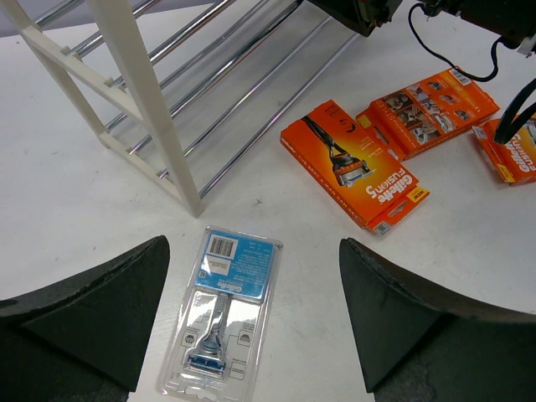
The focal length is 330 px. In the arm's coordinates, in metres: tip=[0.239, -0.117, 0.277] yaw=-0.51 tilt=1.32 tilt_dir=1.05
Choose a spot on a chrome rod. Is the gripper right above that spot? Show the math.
Chrome rod: at (213, 182)
Where the gripper would land: (255, 314)
Offset right in the image: about -0.062 m
Offset up in the image: about 0.170 m
Image right, in the arm's axes = (cos(yaw), sin(yaw)) = (cos(-0.51), sin(-0.51)) = (0.873, -0.488)
Image up, in the arm's axes = (-sin(yaw), cos(yaw)) = (0.488, 0.873)
Move = offset right * image right + offset up * image up = -0.062 * (0.873, -0.488) + 0.170 * (0.488, 0.873) = (0.029, 0.179) m
Goal = tip + move = (0.239, -0.117) + (0.029, 0.179) = (0.268, 0.062) m
Distance to move = sqrt(0.029^2 + 0.179^2) = 0.181 m
Lined up (within 0.02 m)? 0.181 >= 0.02, so no
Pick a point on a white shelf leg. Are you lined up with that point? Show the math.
White shelf leg: at (114, 18)
Where the gripper would land: (255, 314)
Offset right in the image: about -0.077 m
Offset up in the image: about 0.113 m
Image right, in the arm's axes = (cos(yaw), sin(yaw)) = (cos(-0.51), sin(-0.51)) = (0.873, -0.488)
Image up, in the arm's axes = (-sin(yaw), cos(yaw)) = (0.488, 0.873)
Move = offset right * image right + offset up * image up = -0.077 * (0.873, -0.488) + 0.113 * (0.488, 0.873) = (-0.012, 0.136) m
Goal = tip + move = (0.239, -0.117) + (-0.012, 0.136) = (0.227, 0.019) m
Distance to move = sqrt((-0.012)^2 + 0.136^2) = 0.137 m
Lined up (within 0.02 m)? 0.137 >= 0.02, so no
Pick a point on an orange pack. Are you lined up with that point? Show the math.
Orange pack: at (347, 159)
Where the gripper would land: (255, 314)
Offset right in the image: about 0.120 m
Offset up in the image: about 0.199 m
Image right, in the arm's axes = (cos(yaw), sin(yaw)) = (cos(-0.51), sin(-0.51)) = (0.873, -0.488)
Image up, in the arm's axes = (-sin(yaw), cos(yaw)) = (0.488, 0.873)
Move = offset right * image right + offset up * image up = 0.120 * (0.873, -0.488) + 0.199 * (0.488, 0.873) = (0.202, 0.115) m
Goal = tip + move = (0.239, -0.117) + (0.202, 0.115) = (0.441, -0.002) m
Distance to move = sqrt(0.202^2 + 0.115^2) = 0.232 m
Lined up (within 0.02 m)? 0.232 >= 0.02, so no
